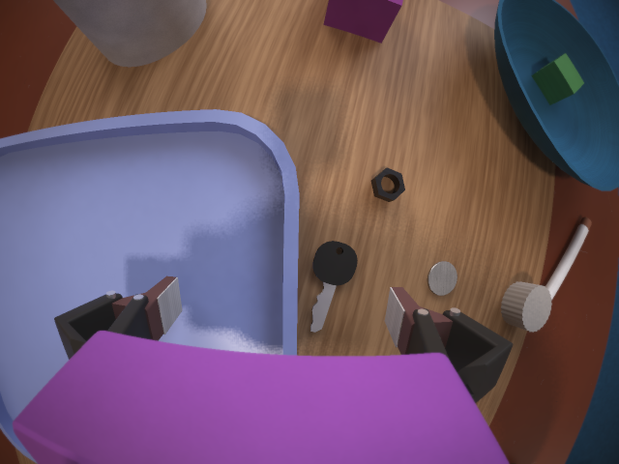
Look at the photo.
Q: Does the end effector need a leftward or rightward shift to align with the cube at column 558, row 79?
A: Right
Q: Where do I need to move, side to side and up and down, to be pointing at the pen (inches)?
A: 8.4 inches to the right, 0.3 inches up
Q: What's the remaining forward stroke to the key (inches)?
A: About 0.7 inches
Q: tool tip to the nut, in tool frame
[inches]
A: 2.5 inches to the right, 2.2 inches up, 1.4 inches forward
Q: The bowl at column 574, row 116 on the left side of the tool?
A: No
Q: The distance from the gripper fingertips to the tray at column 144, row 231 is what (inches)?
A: About 3.4 inches
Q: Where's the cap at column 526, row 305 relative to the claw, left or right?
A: Right
